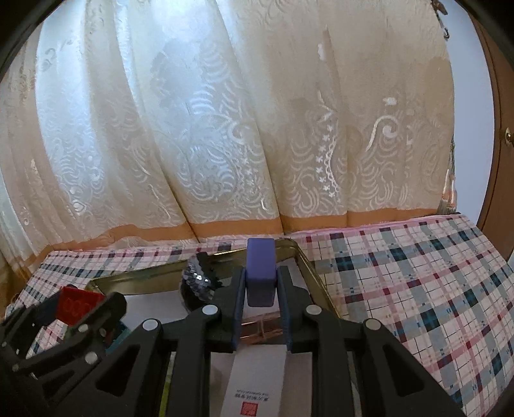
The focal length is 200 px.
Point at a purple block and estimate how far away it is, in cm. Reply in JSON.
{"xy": [261, 258], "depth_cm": 12.6}
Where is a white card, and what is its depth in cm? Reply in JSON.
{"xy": [254, 390], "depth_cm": 10.1}
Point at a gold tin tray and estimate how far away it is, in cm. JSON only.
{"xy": [161, 278], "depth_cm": 21.3}
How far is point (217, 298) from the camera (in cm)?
8.8
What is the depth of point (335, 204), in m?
0.269
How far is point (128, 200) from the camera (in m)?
0.289
